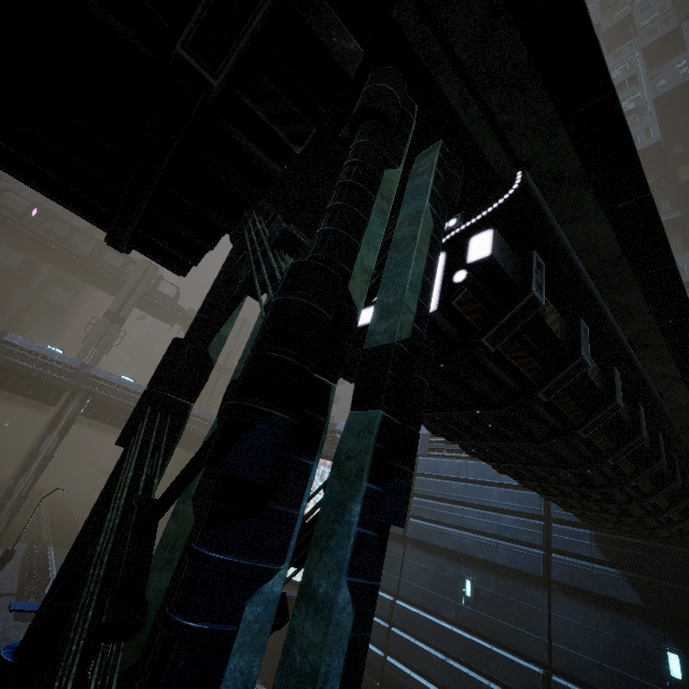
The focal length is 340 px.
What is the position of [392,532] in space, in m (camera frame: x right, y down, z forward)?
(2.25, 8.83, 16.19)

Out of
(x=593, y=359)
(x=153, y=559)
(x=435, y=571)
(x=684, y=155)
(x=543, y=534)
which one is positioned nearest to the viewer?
(x=153, y=559)

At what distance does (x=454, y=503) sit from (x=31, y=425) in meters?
87.4

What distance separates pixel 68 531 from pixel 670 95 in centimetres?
7013

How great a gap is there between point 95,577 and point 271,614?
5.11ft

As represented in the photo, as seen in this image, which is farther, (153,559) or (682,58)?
(682,58)

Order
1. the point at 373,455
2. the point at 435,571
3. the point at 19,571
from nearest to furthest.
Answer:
the point at 373,455 → the point at 435,571 → the point at 19,571

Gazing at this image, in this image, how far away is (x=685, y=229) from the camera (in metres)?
28.1

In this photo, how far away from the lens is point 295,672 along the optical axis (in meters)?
1.80

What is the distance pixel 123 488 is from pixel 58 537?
41.3m

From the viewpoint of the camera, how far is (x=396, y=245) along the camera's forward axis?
316cm

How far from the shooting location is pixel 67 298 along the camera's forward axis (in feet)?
169

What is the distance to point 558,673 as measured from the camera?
10.4 metres

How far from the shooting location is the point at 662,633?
9.16 meters

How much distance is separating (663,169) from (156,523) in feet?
144

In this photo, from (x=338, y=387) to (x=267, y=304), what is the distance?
4816 centimetres

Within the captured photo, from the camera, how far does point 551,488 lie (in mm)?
7762

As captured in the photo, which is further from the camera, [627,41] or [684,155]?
[627,41]

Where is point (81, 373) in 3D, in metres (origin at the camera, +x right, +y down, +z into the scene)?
(-21.81, 2.36, 28.55)

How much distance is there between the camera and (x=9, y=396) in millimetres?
40594

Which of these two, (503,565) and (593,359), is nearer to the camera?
(593,359)

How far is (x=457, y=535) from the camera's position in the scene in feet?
45.9

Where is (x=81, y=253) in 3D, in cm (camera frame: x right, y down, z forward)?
(-3142, -1086, 4112)
